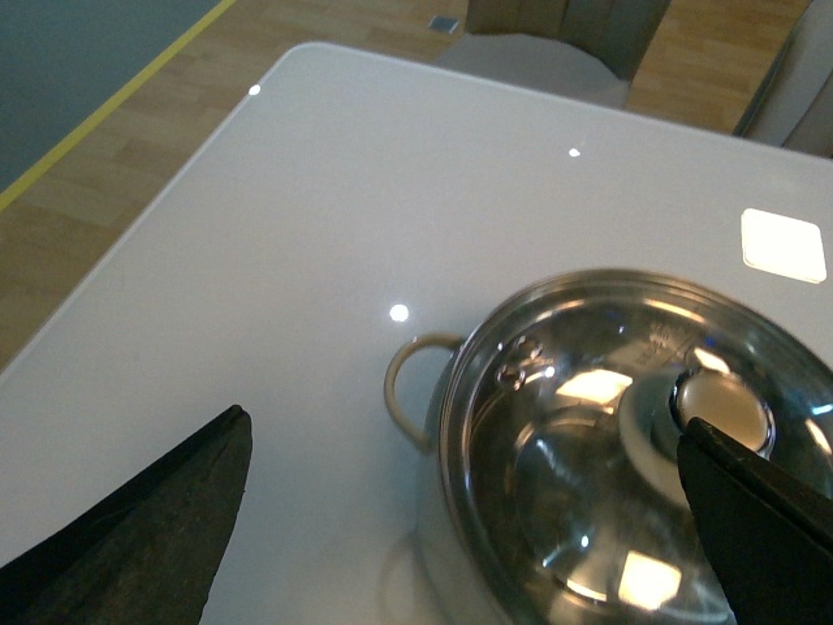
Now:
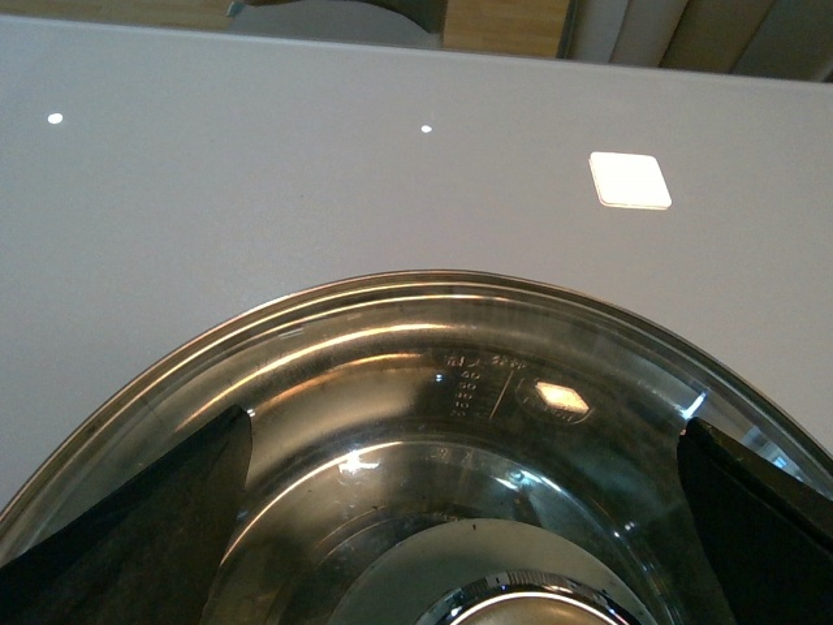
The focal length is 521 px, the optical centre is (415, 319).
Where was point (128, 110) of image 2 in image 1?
[418, 130]
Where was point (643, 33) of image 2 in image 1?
[831, 114]
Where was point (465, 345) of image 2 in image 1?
[669, 319]
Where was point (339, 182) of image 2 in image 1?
[560, 208]
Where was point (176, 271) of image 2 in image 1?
[450, 247]
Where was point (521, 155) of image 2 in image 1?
[698, 212]
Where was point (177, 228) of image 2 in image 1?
[451, 219]
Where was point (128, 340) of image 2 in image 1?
[421, 283]
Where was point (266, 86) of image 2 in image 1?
[512, 127]
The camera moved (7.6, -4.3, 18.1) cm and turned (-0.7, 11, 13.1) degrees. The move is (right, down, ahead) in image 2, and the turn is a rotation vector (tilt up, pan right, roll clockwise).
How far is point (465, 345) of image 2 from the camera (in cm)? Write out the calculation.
Same point in image 1: (669, 319)
Lens distortion: small
Without the rotation = (669, 319) rotated by (0.7, -11, -13.1) degrees = (549, 270)
Shift in x = 549 − 465 = 84 px
Pixels from centre = 549 − 415 = 134 px
Depth = (focal length × move right − pixels from centre × move ahead) ÷ shift = (521 × 7.6 − 134 × 18.1) ÷ 84 = (3959.6 − 2425.4) ÷ 84 = 1534.2 ÷ 84 = 18.3 cm
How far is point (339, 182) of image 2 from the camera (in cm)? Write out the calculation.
Same point in image 1: (560, 208)
Lens distortion: small
Without the rotation = (560, 208) rotated by (0.7, -11, -13.1) degrees = (429, 187)
Shift in x = 429 − 339 = 90 px
Pixels from centre = 429 − 415 = 14 px
Depth = (focal length × move right − pixels from centre × move ahead) ÷ shift = (521 × 7.6 − 14 × 18.1) ÷ 90 = (3959.6 − 253.4) ÷ 90 = 3706.2 ÷ 90 = 41.2 cm
